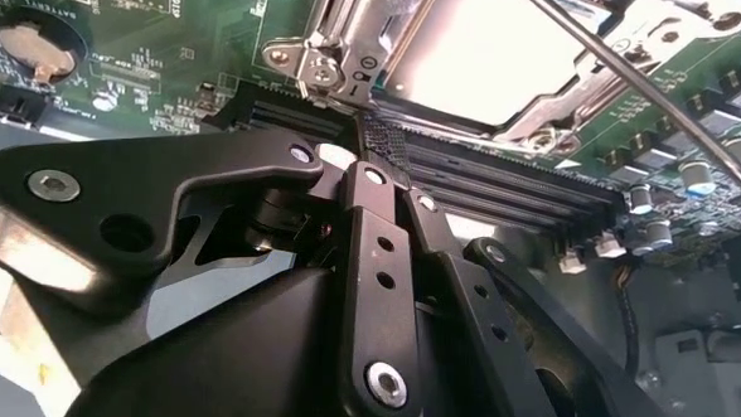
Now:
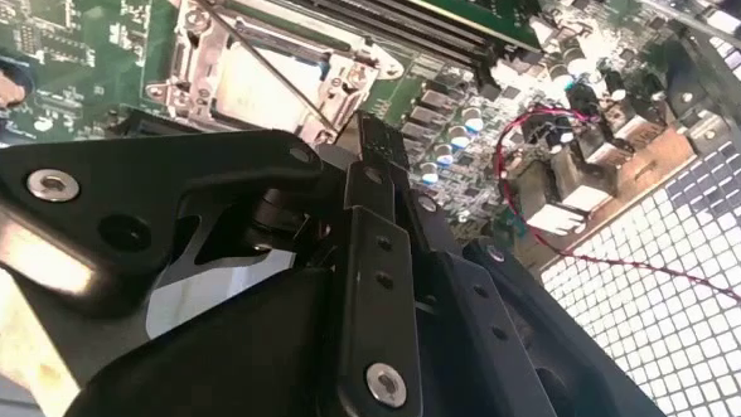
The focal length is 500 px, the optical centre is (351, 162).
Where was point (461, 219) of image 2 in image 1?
[704, 231]
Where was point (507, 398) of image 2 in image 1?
on the gripper
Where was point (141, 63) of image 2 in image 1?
[260, 11]
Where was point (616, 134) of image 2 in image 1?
out of view
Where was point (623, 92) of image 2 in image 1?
out of view
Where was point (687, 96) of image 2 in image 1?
out of view
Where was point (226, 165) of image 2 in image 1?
on the gripper
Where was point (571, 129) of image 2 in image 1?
out of view
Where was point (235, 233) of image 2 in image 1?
on the gripper
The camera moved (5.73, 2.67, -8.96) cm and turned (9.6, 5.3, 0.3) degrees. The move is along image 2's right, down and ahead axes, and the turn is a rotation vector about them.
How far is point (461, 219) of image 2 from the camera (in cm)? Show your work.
In image 1: (704, 231)
Lens distortion: small
With the camera's turn undone = (704, 231) rotated by (-9.6, -5.3, -0.3) degrees = (650, 311)
Parallax in x = 650 - 461 = 189 px
Pixels from centre = 650 - 351 = 299 px
Depth = (focal length · move right - pixels from centre · move ahead) / parallax = (500 · 5.73 - 299 · (-8.96)) / 189 = (2865 - (-2679.04)) / 189 = 5544.04 / 189 = 29.3 cm
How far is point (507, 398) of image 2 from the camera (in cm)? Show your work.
In image 1: it moves with the camera, so can't triangulate
Depth by eye ≈ 6.7 cm
